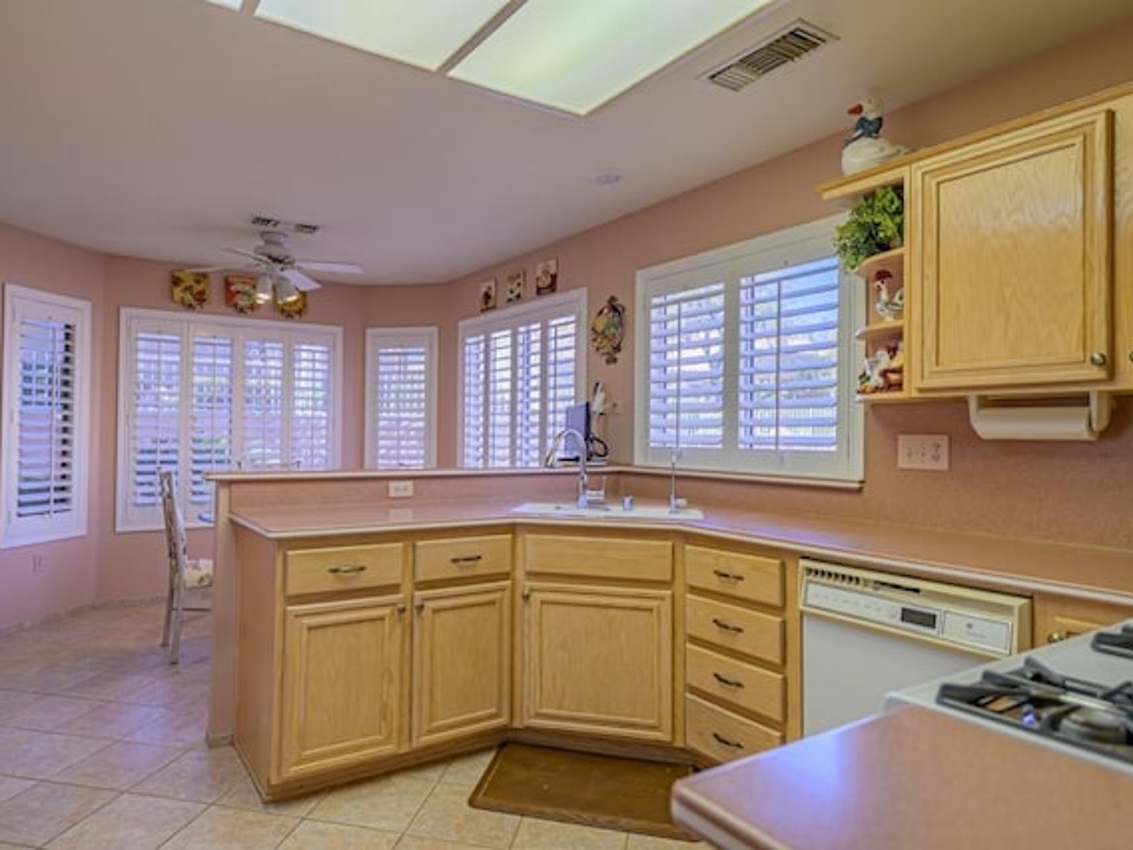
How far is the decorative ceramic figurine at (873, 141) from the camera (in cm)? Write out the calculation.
Edge pixels: (843, 174), (905, 146)
Actual size ~ 24.0 cm
Apparent size = sqrt((905 - 843)**2 + (174 - 146)**2) = 68 px
Focal length ~ 710 px
Depth = focal length * actual size / apparent size = 710 * 24.0 / 68 = 250.6 cm
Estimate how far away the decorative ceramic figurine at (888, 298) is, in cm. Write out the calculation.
Edge pixels: (886, 269), (891, 320)
Actual size ~ 17.8 cm
Apparent size = sqrt((891 - 886)**2 + (320 - 269)**2) = 51 px
Depth = focal length * actual size / apparent size = 710 * 17.8 / 51 = 247.8 cm
